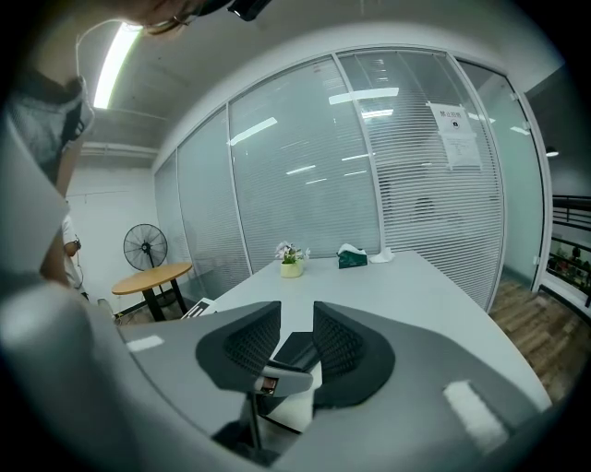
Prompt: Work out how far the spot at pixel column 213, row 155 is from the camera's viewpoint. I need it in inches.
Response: 45.6 inches

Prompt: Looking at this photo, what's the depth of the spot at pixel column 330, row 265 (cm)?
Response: 80.4 centimetres

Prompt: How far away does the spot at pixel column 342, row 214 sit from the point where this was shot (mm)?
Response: 864 millimetres

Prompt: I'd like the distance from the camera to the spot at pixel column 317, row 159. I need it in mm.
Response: 851 millimetres

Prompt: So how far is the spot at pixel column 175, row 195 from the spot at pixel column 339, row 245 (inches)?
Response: 84.4 inches

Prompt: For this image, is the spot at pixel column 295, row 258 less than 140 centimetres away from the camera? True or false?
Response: True

